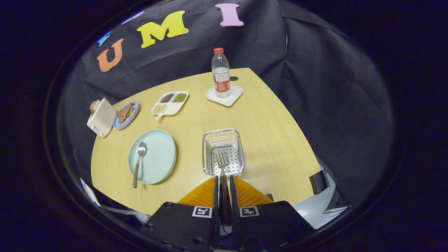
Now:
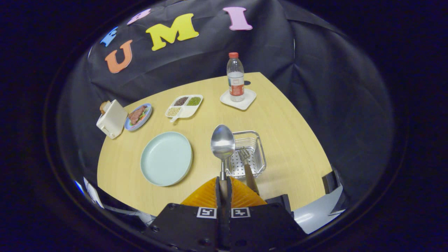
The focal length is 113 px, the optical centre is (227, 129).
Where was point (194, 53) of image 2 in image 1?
[182, 49]
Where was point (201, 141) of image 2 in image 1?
[185, 138]
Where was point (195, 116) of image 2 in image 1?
[180, 112]
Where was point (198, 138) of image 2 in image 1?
[182, 135]
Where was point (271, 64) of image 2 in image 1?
[261, 60]
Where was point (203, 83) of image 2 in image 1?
[190, 79]
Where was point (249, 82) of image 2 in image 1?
[236, 78]
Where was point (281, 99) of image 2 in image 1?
[268, 95]
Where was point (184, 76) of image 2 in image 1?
[172, 72]
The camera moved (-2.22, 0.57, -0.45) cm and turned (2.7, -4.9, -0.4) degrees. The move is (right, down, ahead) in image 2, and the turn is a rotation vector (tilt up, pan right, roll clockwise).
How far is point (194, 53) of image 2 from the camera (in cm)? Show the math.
Match in image 1: (182, 49)
Lens distortion: too large to triangulate
Depth ≈ 58.1 cm
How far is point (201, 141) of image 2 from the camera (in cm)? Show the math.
Match in image 1: (185, 138)
Lens distortion: small
Without the rotation = (185, 138) rotated by (-2.7, 4.9, 0.4) degrees = (195, 143)
Disparity in x = 195 - 201 = -6 px, too small to triangulate
Depth ≈ 35.6 cm
